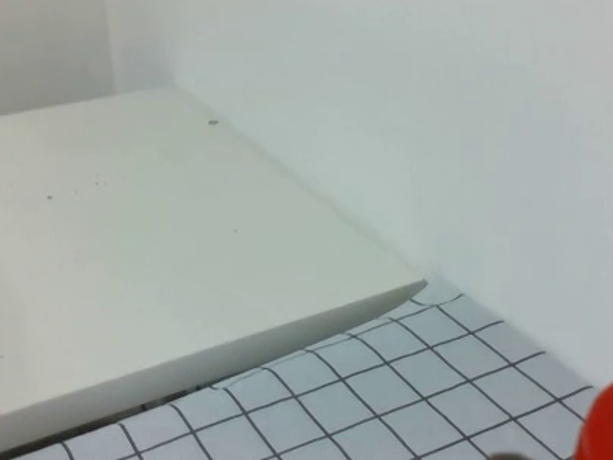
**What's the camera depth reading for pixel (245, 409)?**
61.6 centimeters.

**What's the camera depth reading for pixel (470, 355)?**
66.0 centimeters.

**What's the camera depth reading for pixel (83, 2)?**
125.4 centimeters.

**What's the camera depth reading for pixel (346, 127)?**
83.7 centimeters.

